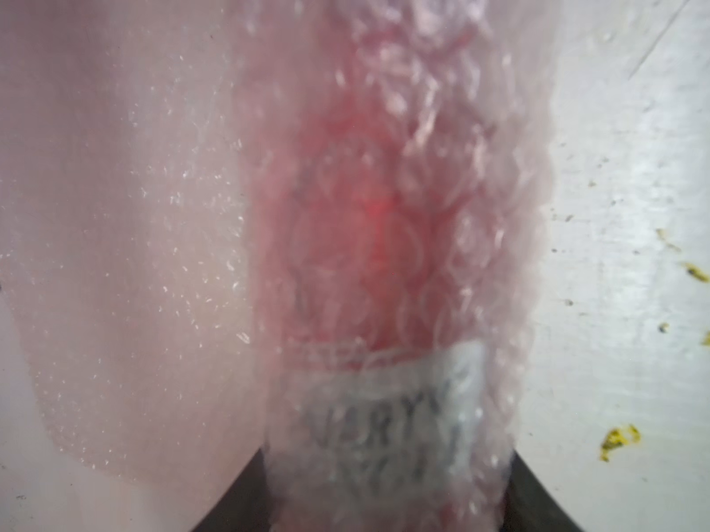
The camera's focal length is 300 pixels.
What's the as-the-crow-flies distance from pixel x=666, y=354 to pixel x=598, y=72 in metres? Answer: 0.072
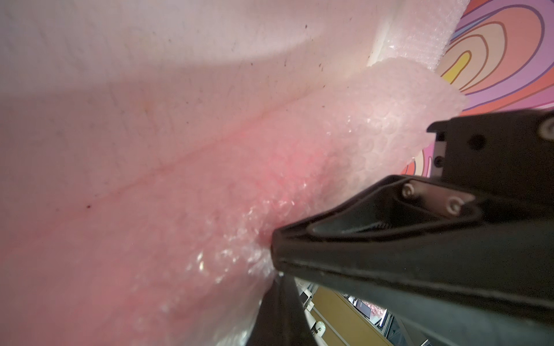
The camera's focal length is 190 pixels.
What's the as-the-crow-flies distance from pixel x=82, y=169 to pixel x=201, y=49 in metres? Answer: 0.057
